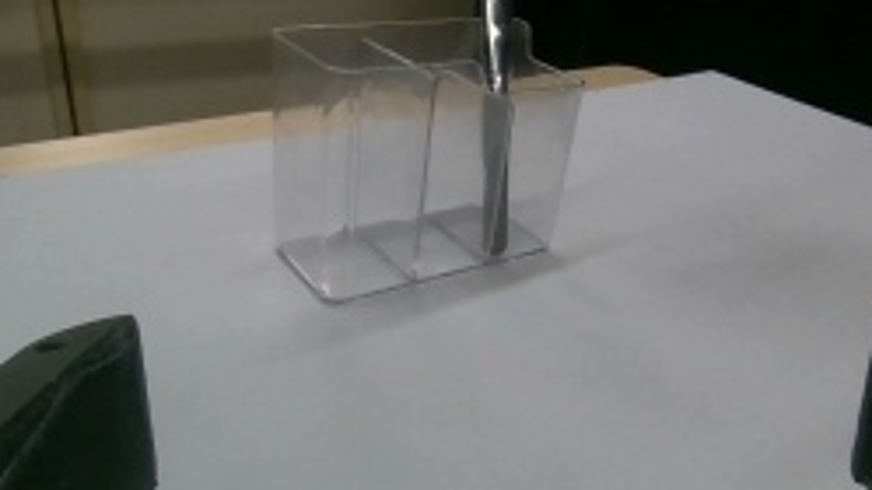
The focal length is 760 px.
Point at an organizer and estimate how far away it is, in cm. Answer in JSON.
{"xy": [393, 127], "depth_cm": 29.1}
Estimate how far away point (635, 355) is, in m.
0.31
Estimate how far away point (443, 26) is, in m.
0.35
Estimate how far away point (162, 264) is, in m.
0.34
